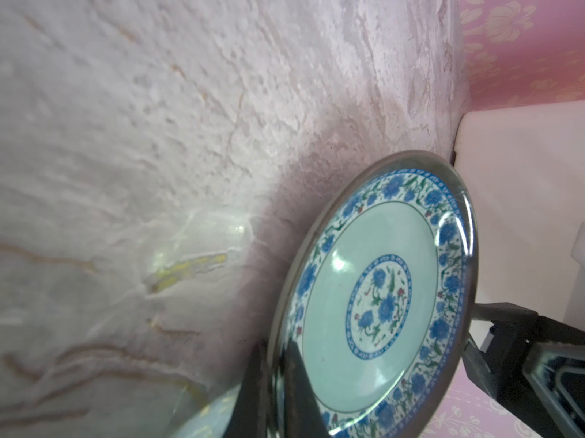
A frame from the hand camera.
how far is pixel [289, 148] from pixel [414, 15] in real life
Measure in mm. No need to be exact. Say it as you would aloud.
one hundred twenty-seven millimetres
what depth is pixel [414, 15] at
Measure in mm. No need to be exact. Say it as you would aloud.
one hundred forty-six millimetres
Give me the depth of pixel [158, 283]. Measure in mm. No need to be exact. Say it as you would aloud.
sixty-one millimetres
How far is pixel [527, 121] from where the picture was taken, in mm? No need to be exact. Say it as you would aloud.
two hundred fifty-five millimetres
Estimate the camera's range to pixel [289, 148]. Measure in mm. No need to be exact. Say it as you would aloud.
eighty-eight millimetres
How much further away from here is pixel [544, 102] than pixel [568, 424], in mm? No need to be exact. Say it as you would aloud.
two hundred thirty-one millimetres
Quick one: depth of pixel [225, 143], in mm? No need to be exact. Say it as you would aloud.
sixty-eight millimetres
